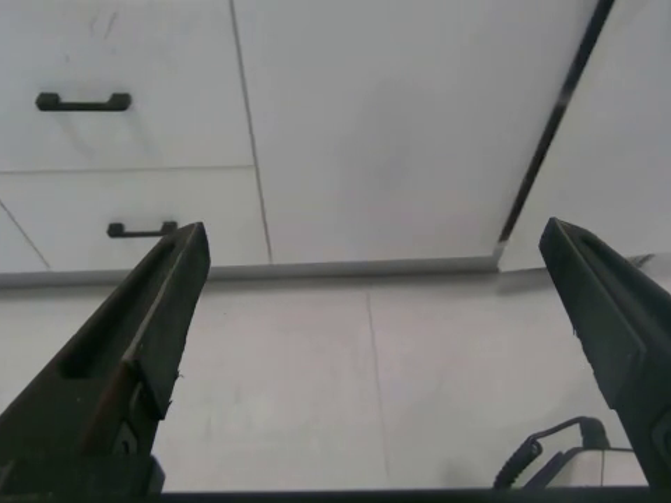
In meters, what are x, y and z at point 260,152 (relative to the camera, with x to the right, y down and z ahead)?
(-0.103, -0.133, 0.623)

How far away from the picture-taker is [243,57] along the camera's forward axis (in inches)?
20.54

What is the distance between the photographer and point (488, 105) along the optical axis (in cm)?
59.8

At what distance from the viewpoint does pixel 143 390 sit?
3.32 inches

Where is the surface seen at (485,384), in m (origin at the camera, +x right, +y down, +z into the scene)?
(0.260, 0.233, 0.785)

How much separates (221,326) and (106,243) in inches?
9.47

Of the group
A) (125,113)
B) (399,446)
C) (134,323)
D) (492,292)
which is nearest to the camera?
(134,323)

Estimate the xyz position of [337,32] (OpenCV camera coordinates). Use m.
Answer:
(0.001, -0.243, 0.510)

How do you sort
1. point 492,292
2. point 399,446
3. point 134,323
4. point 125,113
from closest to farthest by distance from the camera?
point 134,323 → point 125,113 → point 399,446 → point 492,292

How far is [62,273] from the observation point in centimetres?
84.5

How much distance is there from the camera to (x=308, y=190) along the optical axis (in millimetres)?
680

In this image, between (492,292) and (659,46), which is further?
(492,292)

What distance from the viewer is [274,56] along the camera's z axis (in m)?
0.523

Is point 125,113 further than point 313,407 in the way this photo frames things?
No

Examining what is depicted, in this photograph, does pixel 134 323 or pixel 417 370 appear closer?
pixel 134 323

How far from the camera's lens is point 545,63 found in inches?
22.06

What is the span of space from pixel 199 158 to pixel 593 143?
1.871 feet

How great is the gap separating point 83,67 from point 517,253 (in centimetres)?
72.5

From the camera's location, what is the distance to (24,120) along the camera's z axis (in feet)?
1.846

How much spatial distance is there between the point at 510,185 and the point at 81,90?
0.603 metres

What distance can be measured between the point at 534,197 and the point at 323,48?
1.378 ft

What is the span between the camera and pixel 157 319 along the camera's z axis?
9.1 centimetres

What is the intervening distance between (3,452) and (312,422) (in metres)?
0.713
